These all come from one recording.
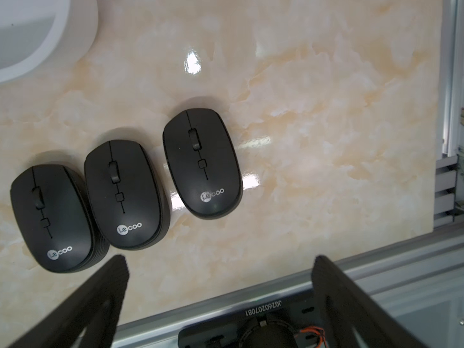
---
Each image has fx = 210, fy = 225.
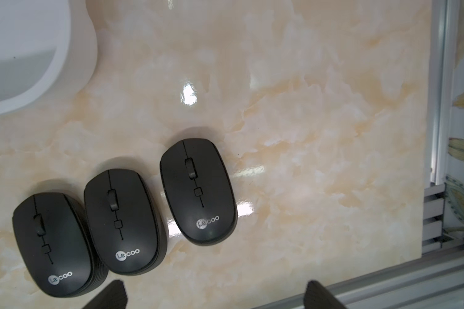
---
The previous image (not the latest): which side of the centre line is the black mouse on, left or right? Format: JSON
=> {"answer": "left"}
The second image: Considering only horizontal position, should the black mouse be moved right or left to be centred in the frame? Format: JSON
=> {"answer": "right"}
